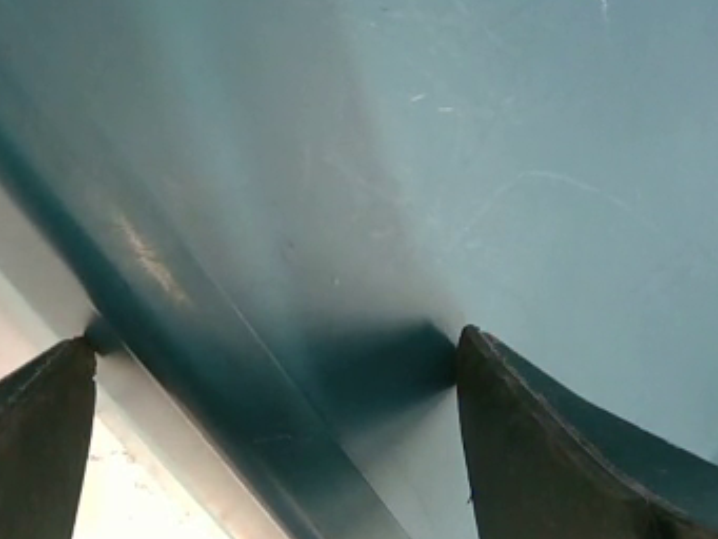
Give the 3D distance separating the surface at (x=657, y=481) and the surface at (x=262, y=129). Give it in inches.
~2.9 inches
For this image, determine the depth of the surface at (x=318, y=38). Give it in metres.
~0.132 metres
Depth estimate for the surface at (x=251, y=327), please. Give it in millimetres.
~129 millimetres
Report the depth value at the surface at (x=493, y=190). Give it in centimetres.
~15.7 centimetres
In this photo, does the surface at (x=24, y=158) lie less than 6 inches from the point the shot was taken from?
yep
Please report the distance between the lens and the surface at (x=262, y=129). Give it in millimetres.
~127 millimetres
